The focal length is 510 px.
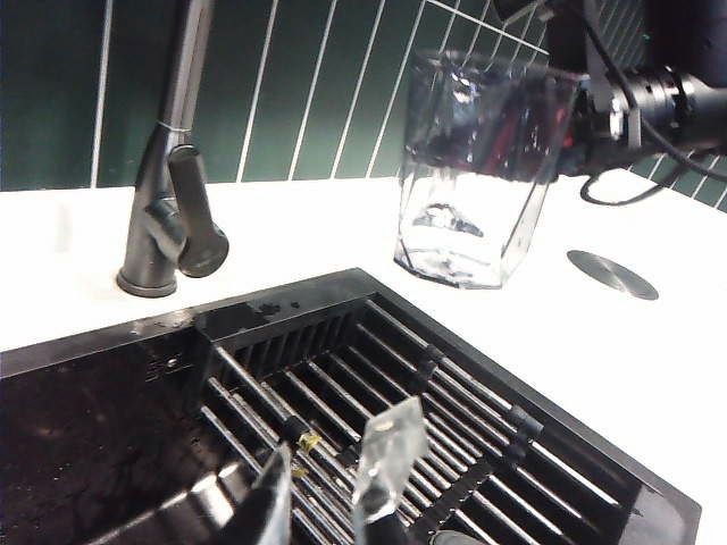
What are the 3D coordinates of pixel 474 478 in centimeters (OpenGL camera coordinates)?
(9.0, -18.4, -46.4)

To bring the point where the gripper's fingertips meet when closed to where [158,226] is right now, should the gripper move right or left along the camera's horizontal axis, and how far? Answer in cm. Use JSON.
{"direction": "left", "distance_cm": 15.1}

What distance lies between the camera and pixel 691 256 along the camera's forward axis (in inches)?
47.84

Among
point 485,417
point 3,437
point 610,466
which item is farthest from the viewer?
point 485,417

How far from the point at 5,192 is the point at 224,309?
0.183 meters

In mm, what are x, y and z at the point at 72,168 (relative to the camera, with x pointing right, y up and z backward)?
(-244, 85, -420)

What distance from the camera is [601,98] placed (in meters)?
0.286

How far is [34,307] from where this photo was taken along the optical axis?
1.227 ft

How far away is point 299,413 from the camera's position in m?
0.475

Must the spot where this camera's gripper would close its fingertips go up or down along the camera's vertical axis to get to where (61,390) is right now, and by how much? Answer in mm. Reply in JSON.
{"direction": "down", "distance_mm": 39}

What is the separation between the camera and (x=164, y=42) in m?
0.424

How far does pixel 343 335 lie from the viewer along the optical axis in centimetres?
55.6

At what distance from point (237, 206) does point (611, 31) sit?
0.974 metres

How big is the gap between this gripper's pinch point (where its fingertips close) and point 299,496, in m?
0.305

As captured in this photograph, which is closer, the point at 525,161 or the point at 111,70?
the point at 525,161

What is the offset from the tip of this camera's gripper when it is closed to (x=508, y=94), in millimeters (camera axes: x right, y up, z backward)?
(85, 139, -196)

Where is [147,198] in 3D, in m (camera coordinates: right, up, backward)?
(-0.172, 0.058, -0.394)

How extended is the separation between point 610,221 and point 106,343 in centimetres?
118.8

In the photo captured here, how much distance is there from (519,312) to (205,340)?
15.79 inches

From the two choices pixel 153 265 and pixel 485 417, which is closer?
pixel 153 265

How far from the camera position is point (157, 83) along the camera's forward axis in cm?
43.7

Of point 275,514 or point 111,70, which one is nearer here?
point 275,514

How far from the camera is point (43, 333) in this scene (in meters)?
0.355

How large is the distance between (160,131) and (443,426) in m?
0.365

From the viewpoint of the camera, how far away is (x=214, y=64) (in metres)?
0.470

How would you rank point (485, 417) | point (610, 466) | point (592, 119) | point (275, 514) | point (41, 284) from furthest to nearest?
point (485, 417) → point (610, 466) → point (41, 284) → point (592, 119) → point (275, 514)

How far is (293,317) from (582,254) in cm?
67.7
